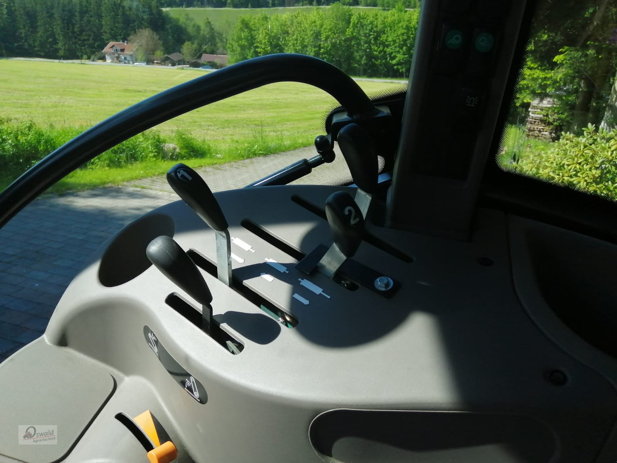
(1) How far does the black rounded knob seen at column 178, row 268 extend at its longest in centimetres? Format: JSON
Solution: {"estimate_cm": 9.7}
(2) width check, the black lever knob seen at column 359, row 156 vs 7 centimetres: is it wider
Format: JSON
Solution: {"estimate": false}
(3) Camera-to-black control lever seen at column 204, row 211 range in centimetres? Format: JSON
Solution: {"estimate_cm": 90.3}
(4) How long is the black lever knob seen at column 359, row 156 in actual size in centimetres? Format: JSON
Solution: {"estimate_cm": 9.2}
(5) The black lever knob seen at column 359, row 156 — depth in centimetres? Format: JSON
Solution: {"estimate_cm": 94.2}
